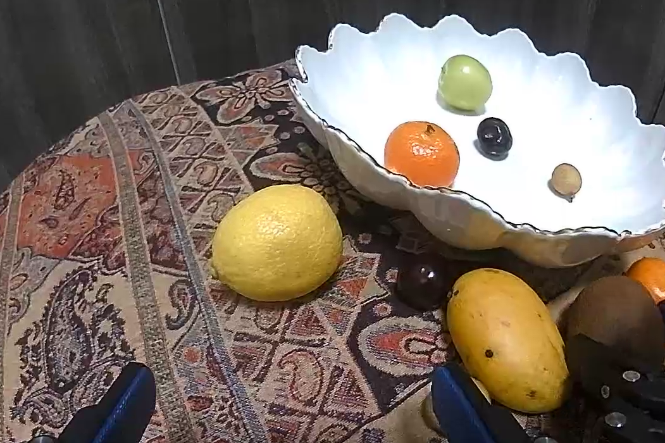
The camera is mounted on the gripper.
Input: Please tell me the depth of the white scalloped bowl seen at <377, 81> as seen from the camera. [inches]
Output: 11.8 inches.
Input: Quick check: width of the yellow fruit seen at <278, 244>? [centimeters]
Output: Looks like 6.0 centimeters.
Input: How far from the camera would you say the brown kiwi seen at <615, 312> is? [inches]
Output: Depth: 5.0 inches.
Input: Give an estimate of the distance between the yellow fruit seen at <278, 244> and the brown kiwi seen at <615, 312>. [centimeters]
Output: approx 15.6 centimeters
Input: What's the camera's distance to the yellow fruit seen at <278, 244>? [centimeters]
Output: The camera is 16.6 centimeters from the yellow fruit seen at <278, 244>.
